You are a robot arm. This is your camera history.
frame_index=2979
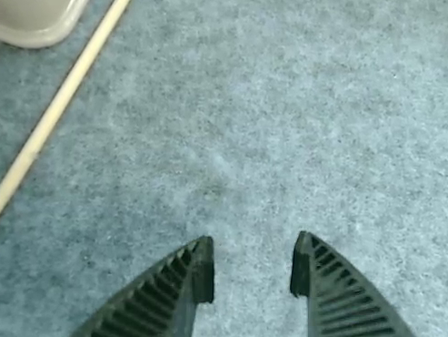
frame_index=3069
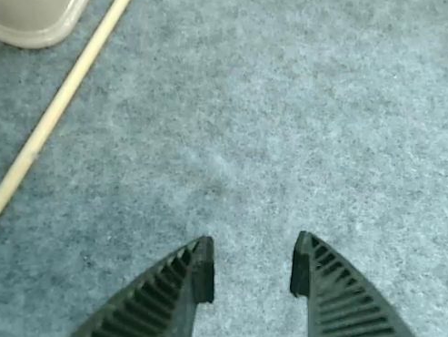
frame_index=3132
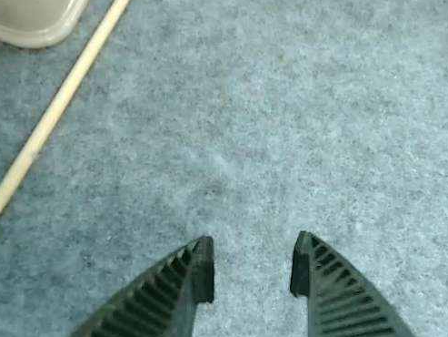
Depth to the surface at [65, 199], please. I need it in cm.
16.4 centimetres
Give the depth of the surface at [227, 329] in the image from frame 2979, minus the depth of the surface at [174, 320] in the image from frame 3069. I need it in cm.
6.4 centimetres
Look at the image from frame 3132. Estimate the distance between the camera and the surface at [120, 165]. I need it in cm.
17.2 centimetres
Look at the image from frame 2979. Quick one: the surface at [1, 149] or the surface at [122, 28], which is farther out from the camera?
the surface at [122, 28]
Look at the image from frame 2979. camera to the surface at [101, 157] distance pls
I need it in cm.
17.2 centimetres
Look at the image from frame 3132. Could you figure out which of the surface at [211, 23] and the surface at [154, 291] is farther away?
the surface at [211, 23]
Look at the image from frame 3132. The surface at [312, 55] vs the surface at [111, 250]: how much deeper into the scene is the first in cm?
4.7 centimetres
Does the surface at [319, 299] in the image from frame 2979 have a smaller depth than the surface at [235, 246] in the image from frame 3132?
yes
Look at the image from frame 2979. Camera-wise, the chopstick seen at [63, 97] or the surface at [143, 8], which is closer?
the chopstick seen at [63, 97]
